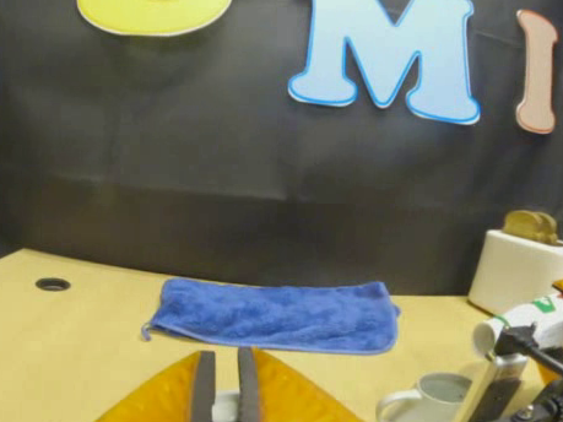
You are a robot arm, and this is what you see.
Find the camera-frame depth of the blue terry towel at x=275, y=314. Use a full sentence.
Seen from the camera, the blue terry towel at x=275, y=314 lies at a depth of 55.9 cm.
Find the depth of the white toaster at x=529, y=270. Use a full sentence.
Seen from the camera, the white toaster at x=529, y=270 lies at a depth of 61.3 cm.
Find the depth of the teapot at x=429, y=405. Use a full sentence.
Seen from the camera, the teapot at x=429, y=405 lies at a depth of 28.4 cm.
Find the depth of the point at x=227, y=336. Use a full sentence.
Seen from the camera, the point at x=227, y=336 lies at a depth of 50.7 cm.
